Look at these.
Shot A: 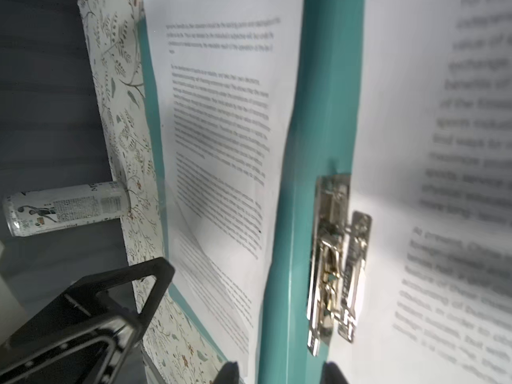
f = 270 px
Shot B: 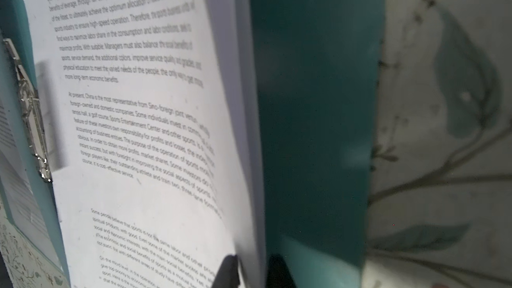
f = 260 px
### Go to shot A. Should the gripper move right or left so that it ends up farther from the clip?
Left

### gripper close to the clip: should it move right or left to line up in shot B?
Left

